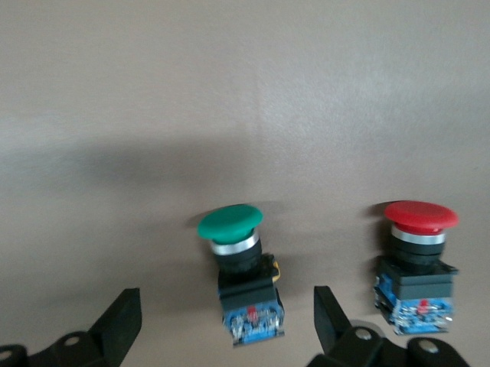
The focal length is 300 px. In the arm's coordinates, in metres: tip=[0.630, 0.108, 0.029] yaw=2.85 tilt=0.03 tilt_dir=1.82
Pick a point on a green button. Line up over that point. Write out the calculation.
Green button: pixel (238, 279)
Going straight down, the gripper lands at: (227, 286)
Error right in the picture: about 0.006 m
Error up in the picture: about 0.003 m
Picture right, in the arm's axes = (cos(yaw), sin(yaw)) = (cos(2.85), sin(2.85)) = (-0.958, 0.287)
Picture up, in the arm's axes = (-sin(yaw), cos(yaw)) = (-0.287, -0.958)
Move = error right * picture right + error up * picture up = 0.006 * (-0.958, 0.287) + 0.003 * (-0.287, -0.958) = (-0.007, -0.001) m
New position = tip + move = (0.630, 0.108) + (-0.007, -0.001) = (0.623, 0.107) m
Distance to move = sqrt((-0.007)^2 + (-0.001)^2) = 0.007 m
Lined up before the move (within 0.02 m)? 0.007 < 0.02, so yes
